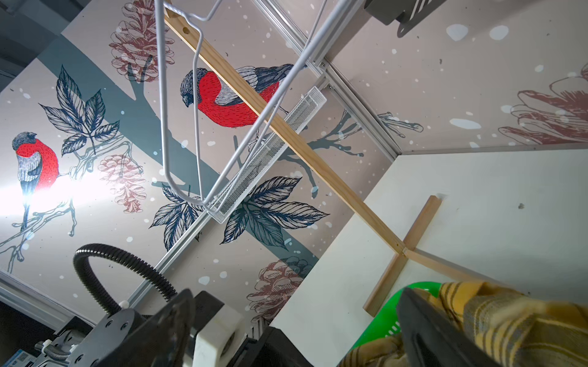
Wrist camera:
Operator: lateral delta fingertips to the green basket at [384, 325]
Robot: Probably 12.2 centimetres right.
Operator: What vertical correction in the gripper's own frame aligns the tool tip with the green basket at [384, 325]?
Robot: It's 20.6 centimetres down.
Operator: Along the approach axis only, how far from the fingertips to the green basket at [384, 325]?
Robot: Something like 11.0 centimetres.
